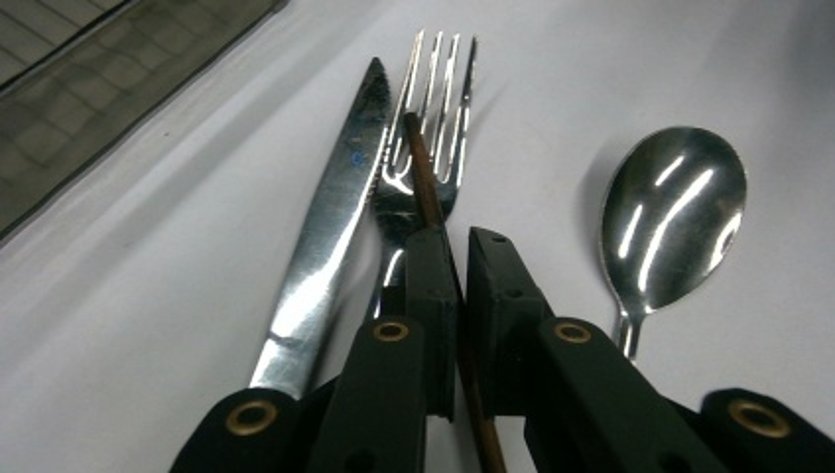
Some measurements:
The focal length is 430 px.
Estimate, in the real 3D scene, the distance from the thin brown chopstick located at column 424, row 178 to the polished steel knife located at column 325, row 245. 3 centimeters.
the glossy oval-bowled spoon, width 5 centimeters.
Estimate how far the glossy oval-bowled spoon located at column 674, row 211 lies from the metal fork located at column 448, row 194 in the physical scene. 6 centimeters.
